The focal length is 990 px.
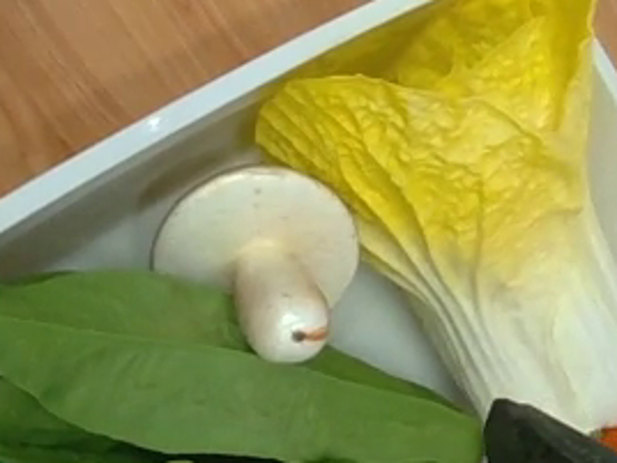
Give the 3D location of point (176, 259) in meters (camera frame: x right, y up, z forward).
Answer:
(-0.049, -0.010, 0.358)

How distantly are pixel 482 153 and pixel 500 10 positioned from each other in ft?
0.18

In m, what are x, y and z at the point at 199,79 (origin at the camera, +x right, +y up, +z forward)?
(-0.045, 0.061, 0.406)

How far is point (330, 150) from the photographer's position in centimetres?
35.5

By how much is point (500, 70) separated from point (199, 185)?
108 mm

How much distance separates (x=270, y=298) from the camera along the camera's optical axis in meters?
0.33

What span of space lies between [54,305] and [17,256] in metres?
0.03

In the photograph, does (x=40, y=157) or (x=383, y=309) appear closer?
(x=40, y=157)

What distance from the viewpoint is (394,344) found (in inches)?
16.94

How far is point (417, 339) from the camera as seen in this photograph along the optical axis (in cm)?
43.2

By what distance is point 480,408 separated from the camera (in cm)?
41.2

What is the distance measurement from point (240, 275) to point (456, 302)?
3.43 inches

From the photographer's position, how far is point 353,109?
33.5cm

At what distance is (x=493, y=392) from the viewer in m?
0.40

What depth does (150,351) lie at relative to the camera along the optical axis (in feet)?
1.03

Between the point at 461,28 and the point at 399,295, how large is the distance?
12.0 cm

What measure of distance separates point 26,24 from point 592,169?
238 mm

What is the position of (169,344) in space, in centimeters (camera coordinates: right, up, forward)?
(-4.6, -3.7, 31.8)

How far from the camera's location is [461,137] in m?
0.34
